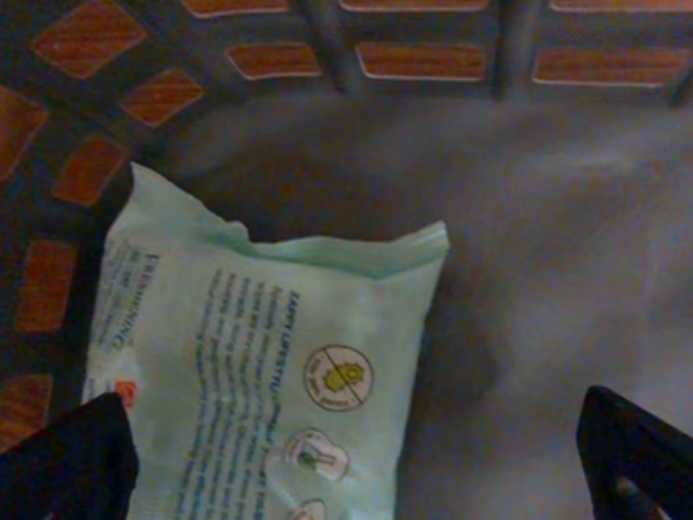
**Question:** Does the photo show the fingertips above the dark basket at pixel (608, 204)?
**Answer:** nope

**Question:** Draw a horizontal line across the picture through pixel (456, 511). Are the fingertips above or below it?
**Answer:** above

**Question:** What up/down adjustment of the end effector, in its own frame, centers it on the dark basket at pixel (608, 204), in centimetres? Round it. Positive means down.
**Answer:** -3

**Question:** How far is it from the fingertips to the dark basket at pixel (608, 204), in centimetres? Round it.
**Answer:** 7

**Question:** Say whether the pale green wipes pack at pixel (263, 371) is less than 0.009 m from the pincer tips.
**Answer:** nope

